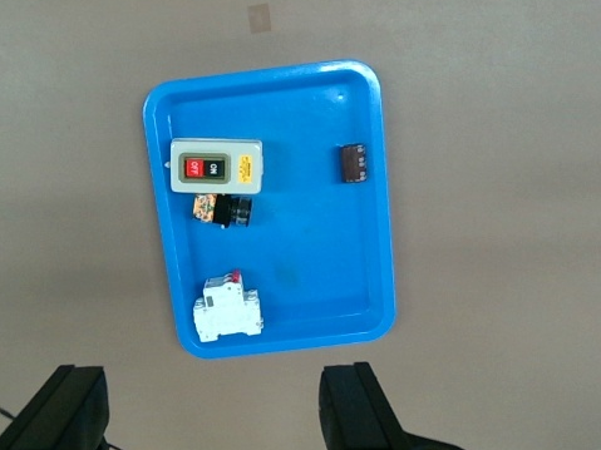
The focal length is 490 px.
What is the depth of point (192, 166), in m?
0.523
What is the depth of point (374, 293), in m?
0.595
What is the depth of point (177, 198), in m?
0.568
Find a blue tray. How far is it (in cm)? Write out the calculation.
Pixel: (311, 251)
Opposite edges: (257, 70), (291, 349)
Size in pixels = √((291 − 257)² + (349 − 70)²) = 281 px
True size ≈ 33.2 cm
Depth = focal length × true size / size in pixels = 490 × 33.2 / 281 = 57.9 cm
